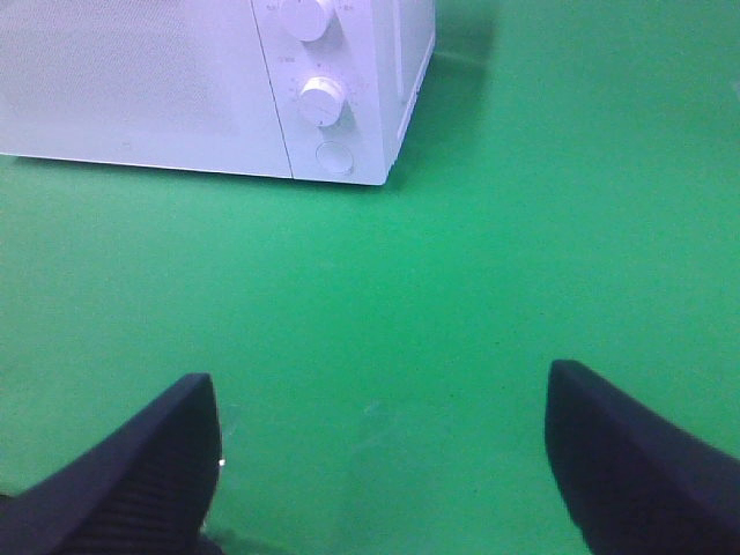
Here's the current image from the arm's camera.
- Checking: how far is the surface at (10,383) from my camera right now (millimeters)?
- That's 433 millimeters.
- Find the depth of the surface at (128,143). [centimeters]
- Depth: 56.2 centimeters.
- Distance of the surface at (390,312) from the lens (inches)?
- I'd estimate 18.0 inches.
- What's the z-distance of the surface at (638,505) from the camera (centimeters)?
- Close to 8.4 centimeters.
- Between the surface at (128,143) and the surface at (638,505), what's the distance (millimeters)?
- ~569 millimeters
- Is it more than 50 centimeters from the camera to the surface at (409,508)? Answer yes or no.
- No.
